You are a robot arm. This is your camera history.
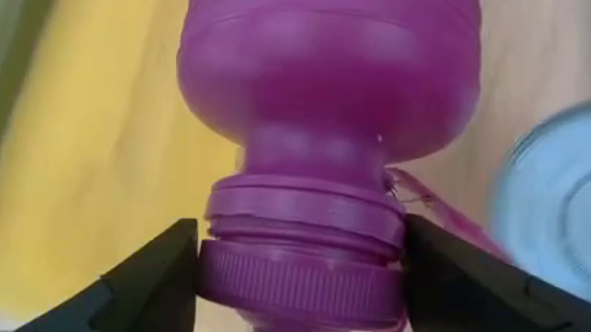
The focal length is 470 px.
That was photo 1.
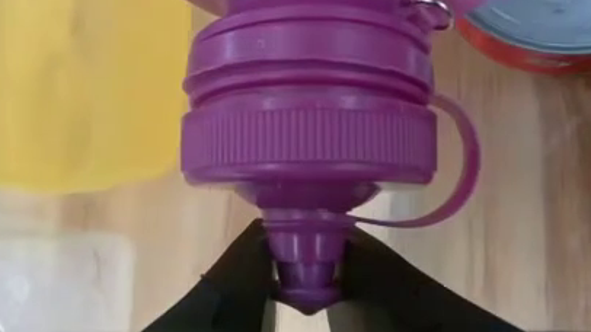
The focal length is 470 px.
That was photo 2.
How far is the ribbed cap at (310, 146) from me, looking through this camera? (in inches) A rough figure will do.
3 in.
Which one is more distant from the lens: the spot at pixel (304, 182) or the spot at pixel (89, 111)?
The spot at pixel (89, 111).
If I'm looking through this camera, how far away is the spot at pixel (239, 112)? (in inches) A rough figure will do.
3 in.
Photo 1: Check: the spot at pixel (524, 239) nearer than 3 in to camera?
No.
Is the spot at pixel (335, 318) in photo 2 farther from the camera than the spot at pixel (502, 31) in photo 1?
No.
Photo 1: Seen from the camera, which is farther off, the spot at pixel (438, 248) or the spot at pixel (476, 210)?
The spot at pixel (476, 210).
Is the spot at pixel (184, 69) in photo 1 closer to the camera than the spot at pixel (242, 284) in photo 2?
No.
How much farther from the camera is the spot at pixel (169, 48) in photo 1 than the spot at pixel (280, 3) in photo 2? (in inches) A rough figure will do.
7 in.
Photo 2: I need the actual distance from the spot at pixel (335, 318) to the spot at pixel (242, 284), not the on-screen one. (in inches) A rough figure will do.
1 in.
